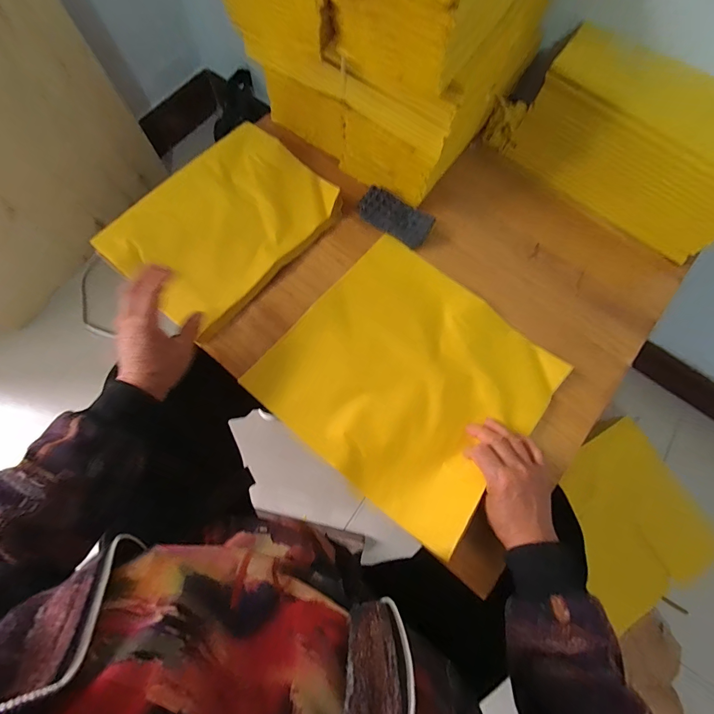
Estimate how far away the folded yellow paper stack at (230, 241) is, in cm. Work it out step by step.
Endpoints: (163, 313), (316, 173)
Real span: about 29.3 cm
Span in the image = sqrt((316 - 163)^2 + (313 - 173)^2) = 207 px
Focal length: about 340 px
Depth = focal length * real span / span in the image = 340 * 29.3 / 207 = 48.1 cm
